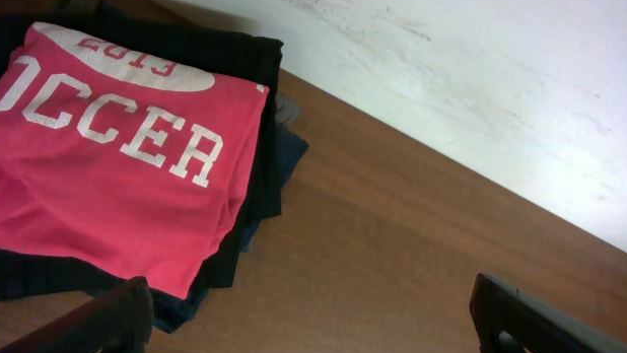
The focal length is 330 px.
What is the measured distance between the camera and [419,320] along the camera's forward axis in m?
0.466

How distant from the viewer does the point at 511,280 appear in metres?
0.553

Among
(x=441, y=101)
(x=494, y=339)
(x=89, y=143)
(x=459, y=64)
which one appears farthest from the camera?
(x=441, y=101)

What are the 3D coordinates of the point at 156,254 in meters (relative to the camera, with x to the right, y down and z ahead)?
(-0.137, 0.068, 0.287)

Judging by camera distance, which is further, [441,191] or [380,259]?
[441,191]

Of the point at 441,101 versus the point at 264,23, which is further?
the point at 441,101

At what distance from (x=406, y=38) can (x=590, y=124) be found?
0.868 feet

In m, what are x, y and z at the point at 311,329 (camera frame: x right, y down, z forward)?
(-0.002, 0.188, 0.405)

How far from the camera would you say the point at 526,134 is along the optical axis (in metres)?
0.463

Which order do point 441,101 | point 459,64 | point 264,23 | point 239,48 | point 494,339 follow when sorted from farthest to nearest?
point 441,101 > point 264,23 > point 459,64 > point 239,48 > point 494,339

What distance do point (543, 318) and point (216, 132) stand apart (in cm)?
29.0

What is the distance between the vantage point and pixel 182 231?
291mm

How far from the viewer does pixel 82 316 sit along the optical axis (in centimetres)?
6.9

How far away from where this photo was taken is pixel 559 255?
616 mm

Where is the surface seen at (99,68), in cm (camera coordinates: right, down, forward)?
(-18.2, -9.2, 27.8)

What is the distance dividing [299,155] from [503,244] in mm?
410

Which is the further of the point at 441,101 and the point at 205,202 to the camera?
the point at 441,101

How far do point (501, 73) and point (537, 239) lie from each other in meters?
0.378

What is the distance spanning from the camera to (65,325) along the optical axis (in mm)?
66

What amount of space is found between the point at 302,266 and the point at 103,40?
32.9cm

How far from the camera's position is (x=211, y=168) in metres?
0.311

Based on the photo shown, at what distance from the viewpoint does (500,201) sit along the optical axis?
592 millimetres

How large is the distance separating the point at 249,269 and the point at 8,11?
39.5 cm
